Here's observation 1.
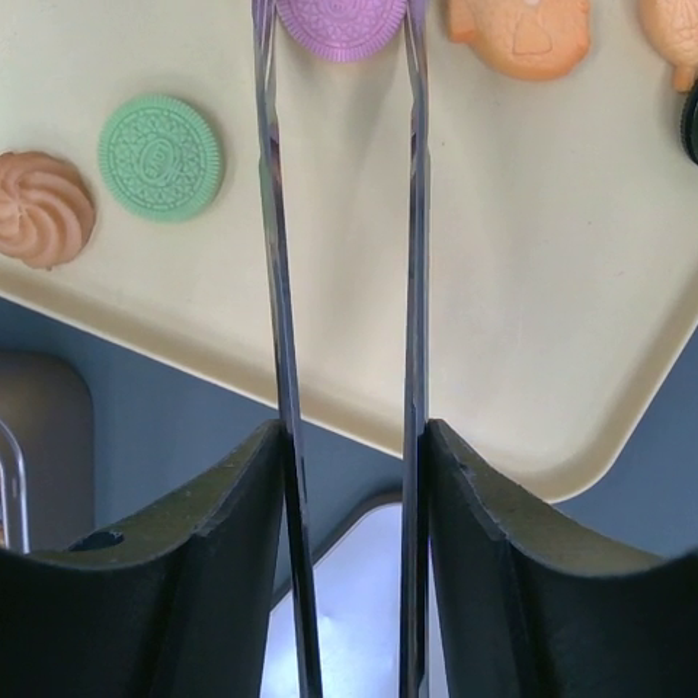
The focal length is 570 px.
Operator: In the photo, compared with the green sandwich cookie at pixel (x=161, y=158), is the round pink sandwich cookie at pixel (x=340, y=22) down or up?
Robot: up
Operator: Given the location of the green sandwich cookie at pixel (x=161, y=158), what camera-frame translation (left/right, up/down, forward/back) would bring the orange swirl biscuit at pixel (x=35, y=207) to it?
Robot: 45 mm to the right, 18 mm up and 2 mm forward
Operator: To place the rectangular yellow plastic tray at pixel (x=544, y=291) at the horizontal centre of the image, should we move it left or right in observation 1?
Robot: left
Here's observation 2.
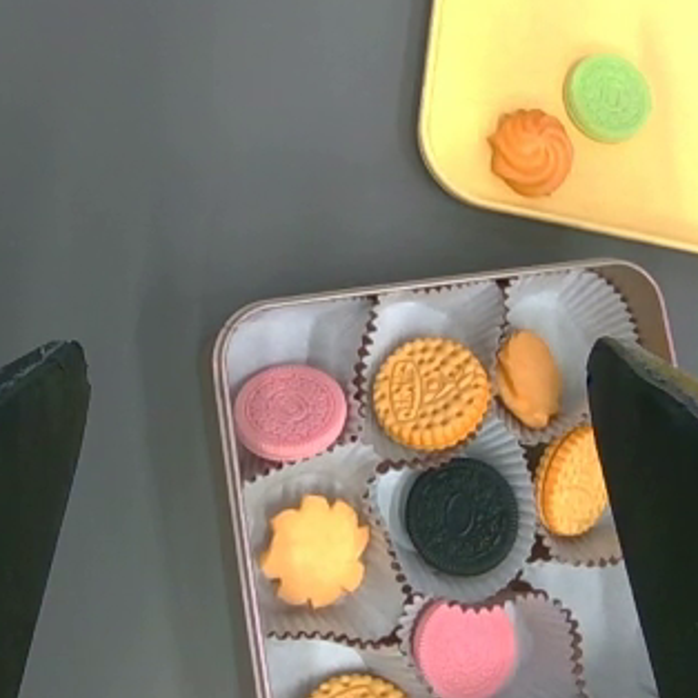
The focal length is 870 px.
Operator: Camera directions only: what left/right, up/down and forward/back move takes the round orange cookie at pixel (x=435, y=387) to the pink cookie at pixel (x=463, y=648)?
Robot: 10 mm to the right, 100 mm down and 14 mm back
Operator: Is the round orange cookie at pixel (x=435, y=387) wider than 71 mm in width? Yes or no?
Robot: no
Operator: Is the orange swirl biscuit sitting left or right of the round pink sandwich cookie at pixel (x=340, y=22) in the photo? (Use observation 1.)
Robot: left
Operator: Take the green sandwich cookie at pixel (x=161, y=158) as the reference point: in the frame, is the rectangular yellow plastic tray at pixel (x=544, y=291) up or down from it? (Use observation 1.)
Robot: down
